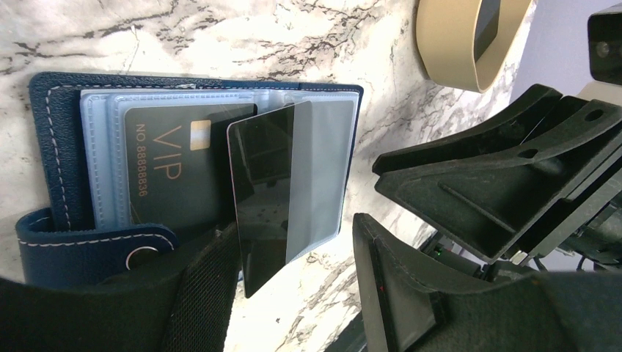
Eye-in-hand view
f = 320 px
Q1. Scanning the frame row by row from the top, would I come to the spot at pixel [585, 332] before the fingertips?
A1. No.

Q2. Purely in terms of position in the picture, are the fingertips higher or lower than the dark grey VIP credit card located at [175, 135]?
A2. Lower.

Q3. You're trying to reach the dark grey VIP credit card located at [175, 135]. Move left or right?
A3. Left.

